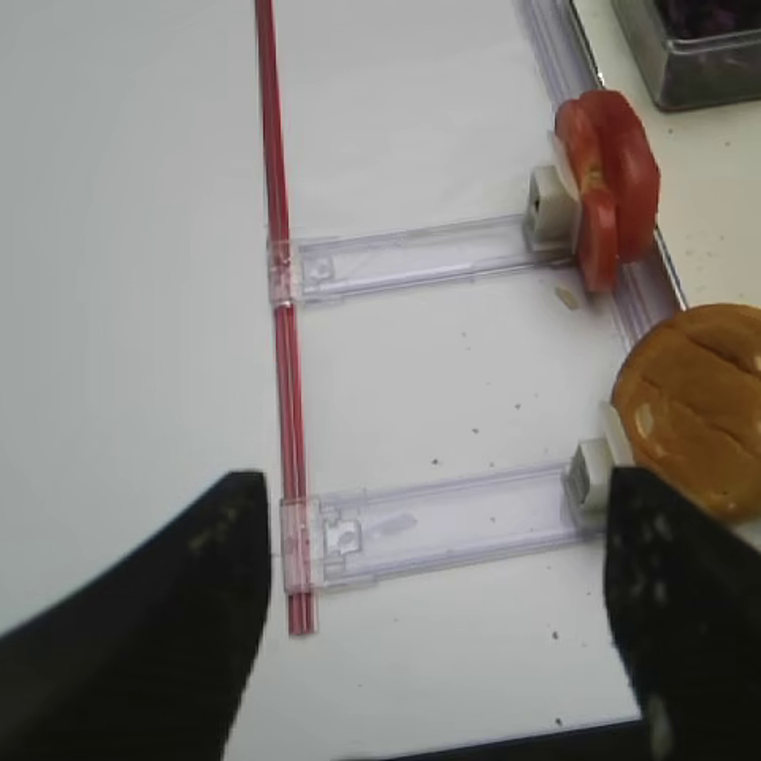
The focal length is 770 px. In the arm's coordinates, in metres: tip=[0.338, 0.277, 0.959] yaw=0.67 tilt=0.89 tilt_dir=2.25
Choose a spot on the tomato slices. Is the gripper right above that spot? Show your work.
Tomato slices: pixel (609, 186)
Spot straight below the gripper: (439, 680)
Offset right in the picture ~ 0.077 m
Offset up in the picture ~ 0.192 m
Picture right, in the arm's axes = (cos(yaw), sin(yaw)) = (cos(0.67), sin(0.67)) = (0.784, 0.621)
Picture up, in the arm's axes = (-sin(yaw), cos(yaw)) = (-0.621, 0.784)
Move = offset right * picture right + offset up * picture up = 0.077 * (0.784, 0.621) + 0.192 * (-0.621, 0.784) = (-0.059, 0.198) m
Target = tip + move = (0.338, 0.277) + (-0.059, 0.198) = (0.279, 0.475) m
Distance to move = sqrt((-0.059)**2 + 0.198**2) = 0.207 m
Lined up (within 0.02 m)? 0.207 >= 0.02, so no
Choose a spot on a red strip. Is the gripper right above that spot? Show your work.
Red strip: pixel (276, 254)
Spot straight below the gripper: (439, 680)
Offset right in the picture ~ -0.082 m
Offset up in the picture ~ 0.204 m
Picture right, in the arm's axes = (cos(yaw), sin(yaw)) = (cos(0.67), sin(0.67)) = (0.784, 0.621)
Picture up, in the arm's axes = (-sin(yaw), cos(yaw)) = (-0.621, 0.784)
Move = offset right * picture right + offset up * picture up = -0.082 * (0.784, 0.621) + 0.204 * (-0.621, 0.784) = (-0.191, 0.109) m
Target = tip + move = (0.338, 0.277) + (-0.191, 0.109) = (0.147, 0.386) m
Distance to move = sqrt((-0.191)**2 + 0.109**2) = 0.220 m
Lined up (within 0.02 m)? 0.220 >= 0.02, so no
